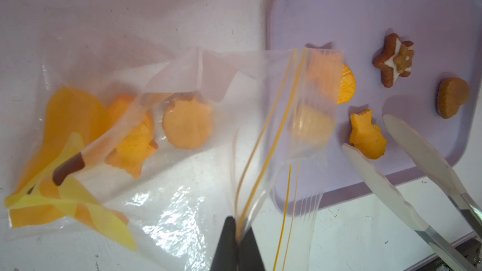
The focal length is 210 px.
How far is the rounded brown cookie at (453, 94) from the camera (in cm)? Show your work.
Real size ~ 5.2 cm
Edge pixels: (453, 76), (453, 116)
Apparent size = 116 - 76 = 40 px
Distance from the camera = focal length * real size / apparent size = 210 * 5.2 / 40 = 27.3 cm
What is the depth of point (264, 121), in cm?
20.1
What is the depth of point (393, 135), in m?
0.241
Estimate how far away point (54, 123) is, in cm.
15.1
